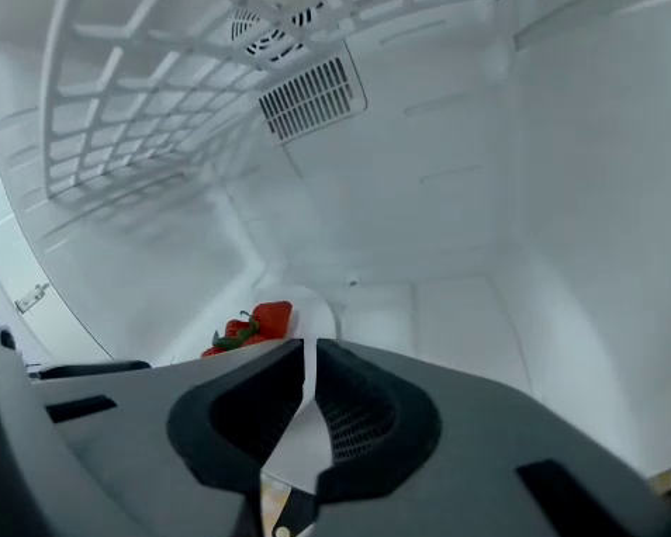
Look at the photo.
Where in the image do you see the strawberries, and how far from the camera (in m)? -> [255, 322], 0.152 m
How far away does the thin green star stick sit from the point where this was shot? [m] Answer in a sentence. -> I don't see any thin green star stick in this image.
